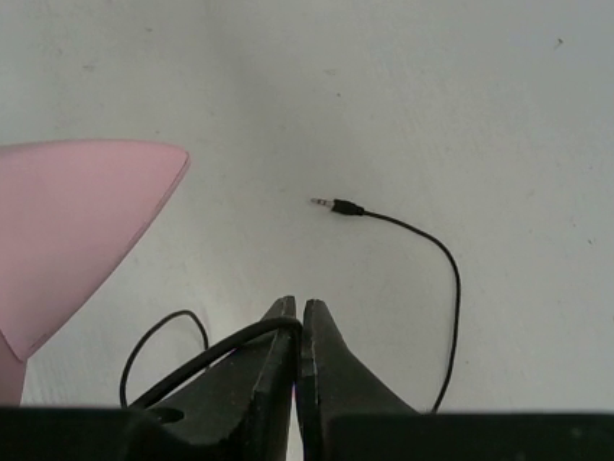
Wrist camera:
(1) Checking: how far is pixel (195, 159) from my camera right now?
A) 7 inches B) 14 inches
Solution: B)
(2) Now determine: pixel (9, 299) or pixel (278, 2), which is farther from the camera?
A) pixel (9, 299) B) pixel (278, 2)
Solution: B)
(3) Guess how far pixel (575, 152) is from the lens.
A) 16 inches B) 8 inches
Solution: A)
(4) Looking at this photo, would you say pixel (444, 6) is nearer to the camera than pixel (122, 211)?
A) No B) Yes
Solution: A)
(5) How far into the scene is pixel (2, 346), counting from the camera?
A) 8 inches B) 14 inches C) 4 inches
Solution: C)
(6) I need the actual distance from pixel (575, 152) to pixel (122, 211), not the on-screen one.
A) 14 inches B) 31 inches
Solution: A)
